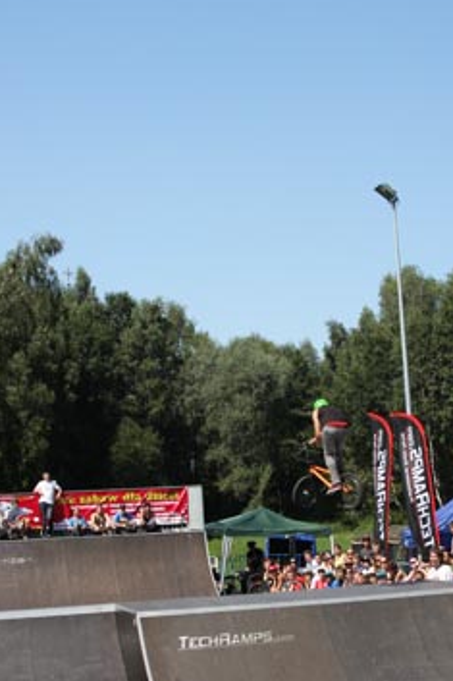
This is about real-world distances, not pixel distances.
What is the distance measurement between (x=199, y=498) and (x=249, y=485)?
4572 cm

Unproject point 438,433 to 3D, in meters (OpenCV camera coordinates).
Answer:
(11.58, 5.04, 63.02)

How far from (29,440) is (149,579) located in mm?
32575

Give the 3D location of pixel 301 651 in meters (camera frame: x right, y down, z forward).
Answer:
(0.78, 3.24, 11.98)

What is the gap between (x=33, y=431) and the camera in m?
53.3

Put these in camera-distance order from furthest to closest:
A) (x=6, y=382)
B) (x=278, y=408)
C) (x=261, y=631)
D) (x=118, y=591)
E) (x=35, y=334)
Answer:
1. (x=278, y=408)
2. (x=35, y=334)
3. (x=6, y=382)
4. (x=118, y=591)
5. (x=261, y=631)

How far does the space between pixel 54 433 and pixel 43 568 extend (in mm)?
42415

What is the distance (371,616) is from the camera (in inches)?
492

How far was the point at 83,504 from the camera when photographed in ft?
81.0

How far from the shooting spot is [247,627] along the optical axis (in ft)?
39.5

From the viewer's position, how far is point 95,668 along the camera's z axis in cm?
1295

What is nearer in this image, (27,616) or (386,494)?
(27,616)

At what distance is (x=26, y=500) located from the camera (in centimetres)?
2464

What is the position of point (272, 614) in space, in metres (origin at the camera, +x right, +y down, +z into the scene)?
(0.49, 2.90, 12.17)

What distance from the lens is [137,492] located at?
25.1m

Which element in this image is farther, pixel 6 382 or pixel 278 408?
pixel 278 408

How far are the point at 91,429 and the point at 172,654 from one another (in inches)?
2202

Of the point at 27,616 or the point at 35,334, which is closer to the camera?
the point at 27,616

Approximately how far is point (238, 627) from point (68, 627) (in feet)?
7.61

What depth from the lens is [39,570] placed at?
2082cm

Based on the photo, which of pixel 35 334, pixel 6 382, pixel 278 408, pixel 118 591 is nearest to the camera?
pixel 118 591

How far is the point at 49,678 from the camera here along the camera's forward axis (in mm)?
12720

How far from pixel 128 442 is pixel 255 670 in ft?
179
